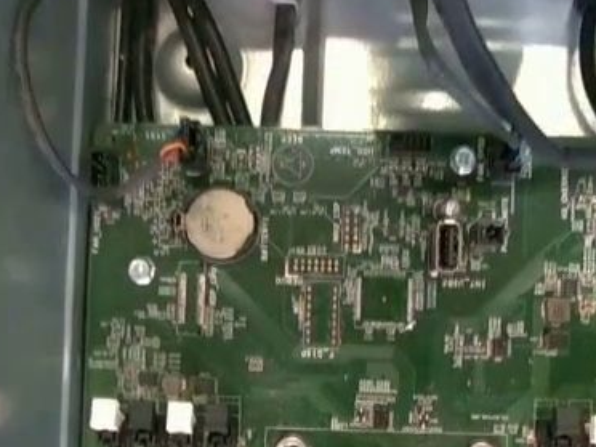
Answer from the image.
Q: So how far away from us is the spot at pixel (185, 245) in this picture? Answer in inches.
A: 8 in
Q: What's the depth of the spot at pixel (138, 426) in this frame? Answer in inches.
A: 7 in
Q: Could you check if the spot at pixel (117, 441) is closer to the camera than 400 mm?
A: yes
